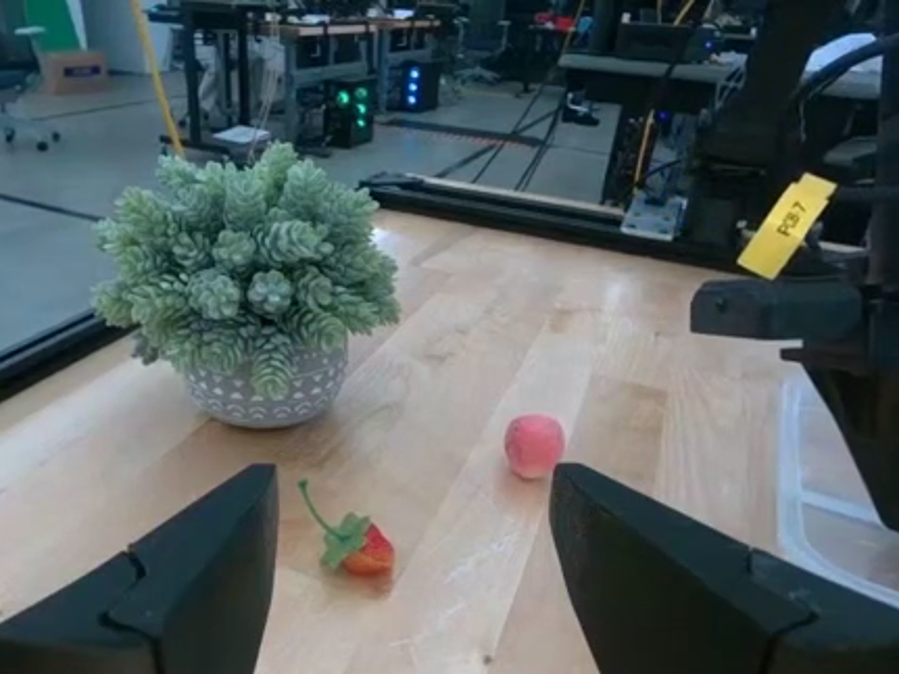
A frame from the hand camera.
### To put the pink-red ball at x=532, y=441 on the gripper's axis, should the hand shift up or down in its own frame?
Down

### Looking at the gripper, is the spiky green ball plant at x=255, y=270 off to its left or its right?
Left

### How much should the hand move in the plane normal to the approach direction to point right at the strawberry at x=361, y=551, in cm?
Left 1.0 cm, then down 10.5 cm

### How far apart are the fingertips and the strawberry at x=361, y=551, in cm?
About 17.5 cm

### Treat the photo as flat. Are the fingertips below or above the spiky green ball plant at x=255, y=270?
Below

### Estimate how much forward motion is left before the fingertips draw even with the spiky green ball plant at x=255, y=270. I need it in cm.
About 21.1 cm

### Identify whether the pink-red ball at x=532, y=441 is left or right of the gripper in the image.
Right

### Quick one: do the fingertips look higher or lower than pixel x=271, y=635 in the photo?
Higher

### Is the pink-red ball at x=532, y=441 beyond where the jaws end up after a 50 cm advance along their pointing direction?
No

